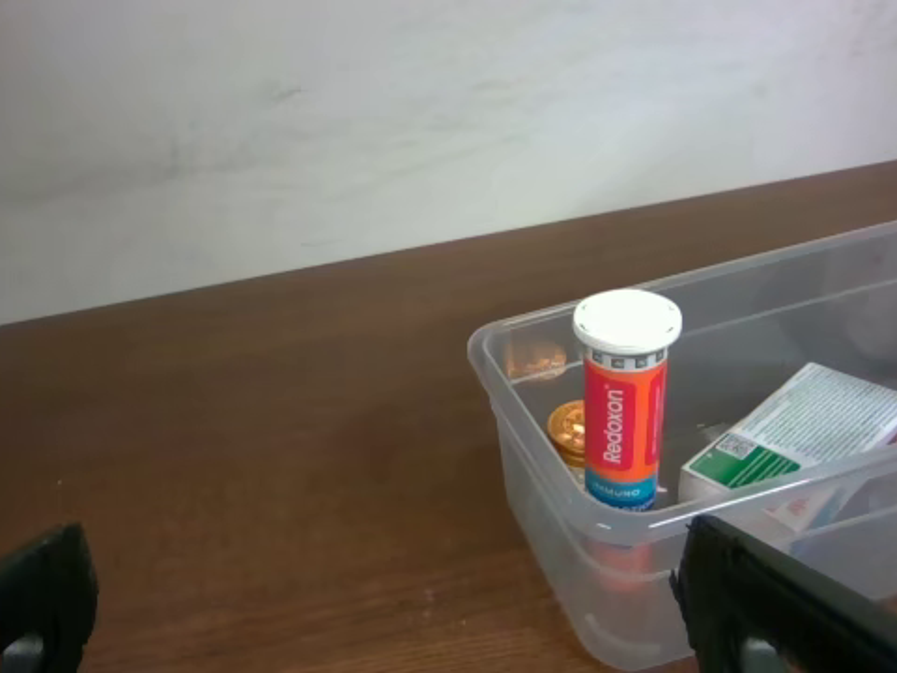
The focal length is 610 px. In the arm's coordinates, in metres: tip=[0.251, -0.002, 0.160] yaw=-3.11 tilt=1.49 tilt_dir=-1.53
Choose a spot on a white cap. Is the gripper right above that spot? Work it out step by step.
White cap: at (625, 318)
Where the gripper would land: below the image
Error right in the image ≈ 0.076 m
Error up in the image ≈ 0.116 m
Image right, in the arm's axes = (cos(yaw), sin(yaw)) = (cos(-3.11), sin(-3.11)) = (-1.000, -0.032)
Image up, in the arm's axes = (-sin(yaw), cos(yaw)) = (0.032, -1.000)
Move = error right × image right + error up × image up = 0.076 × (-1.000, -0.032) + 0.116 × (0.032, -1.000) = (-0.072, -0.118) m
Target = tip + move = (0.251, -0.002) + (-0.072, -0.118) = (0.179, -0.120) m
Length of the move = √((-0.072)² + (-0.118)²) = 0.138 m
Lined up (within 0.02 m)? 0.138 ≥ 0.02, so no
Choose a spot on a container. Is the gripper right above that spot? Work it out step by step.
Container: at (815, 301)
Where the gripper would land: below the image
Error right in the image ≈ 0.211 m
Error up in the image ≈ 0.218 m
Image right, in the arm's axes = (cos(yaw), sin(yaw)) = (cos(-3.11), sin(-3.11)) = (-1.000, -0.032)
Image up, in the arm's axes = (-sin(yaw), cos(yaw)) = (0.032, -1.000)
Move = error right × image right + error up × image up = 0.211 × (-1.000, -0.032) + 0.218 × (0.032, -1.000) = (-0.204, -0.225) m
Target = tip + move = (0.251, -0.002) + (-0.204, -0.225) = (0.047, -0.227) m
Length of the move = √((-0.204)² + (-0.225)²) = 0.304 m
Lined up (within 0.02 m)? 0.304 ≥ 0.02, so no
